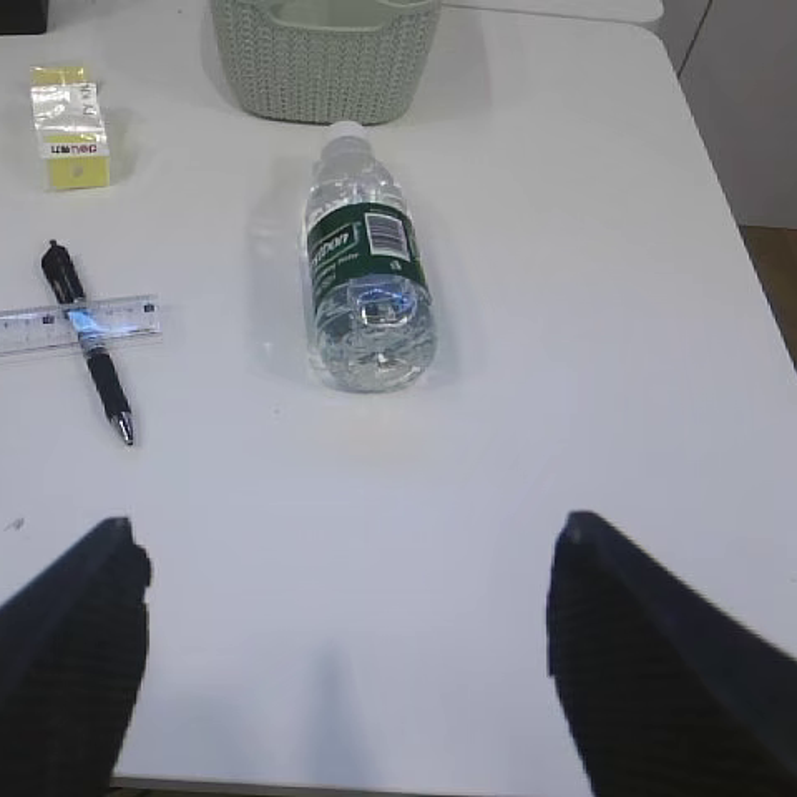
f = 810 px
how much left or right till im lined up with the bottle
Right by 1.6 centimetres.
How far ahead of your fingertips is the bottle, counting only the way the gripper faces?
27.7 centimetres.
